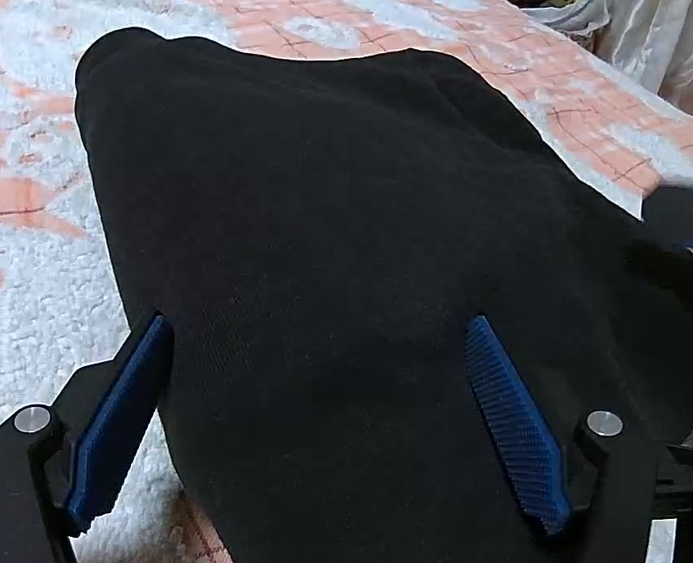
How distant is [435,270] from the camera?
0.480ft

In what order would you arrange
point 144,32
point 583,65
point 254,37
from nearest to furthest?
point 144,32 → point 254,37 → point 583,65

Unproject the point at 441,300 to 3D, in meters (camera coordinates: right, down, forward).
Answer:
(0.027, 0.006, 0.140)

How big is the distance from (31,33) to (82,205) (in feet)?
0.696

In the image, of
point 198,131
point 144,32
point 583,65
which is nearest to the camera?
point 198,131

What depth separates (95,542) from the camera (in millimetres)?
113

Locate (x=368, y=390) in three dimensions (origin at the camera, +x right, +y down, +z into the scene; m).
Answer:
(0.006, 0.027, 0.121)

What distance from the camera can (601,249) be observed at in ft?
0.580

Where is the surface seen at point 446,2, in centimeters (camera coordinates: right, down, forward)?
(12.8, -33.6, 53.9)

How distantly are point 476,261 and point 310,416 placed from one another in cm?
7.2

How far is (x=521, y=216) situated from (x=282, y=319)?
98 mm

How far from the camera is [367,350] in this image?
0.411ft

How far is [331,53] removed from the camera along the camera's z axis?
347 mm

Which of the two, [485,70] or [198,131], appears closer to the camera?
[198,131]

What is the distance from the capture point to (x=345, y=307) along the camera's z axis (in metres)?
0.131

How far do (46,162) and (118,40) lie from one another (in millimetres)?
68

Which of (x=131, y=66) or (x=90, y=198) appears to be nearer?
(x=131, y=66)

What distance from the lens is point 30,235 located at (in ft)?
0.574

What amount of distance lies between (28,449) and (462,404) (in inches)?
3.81

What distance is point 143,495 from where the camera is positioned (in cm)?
12.7

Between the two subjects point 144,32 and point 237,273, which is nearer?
point 237,273

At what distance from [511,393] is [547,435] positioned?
0.048 ft

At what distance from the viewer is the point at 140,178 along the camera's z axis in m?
0.147
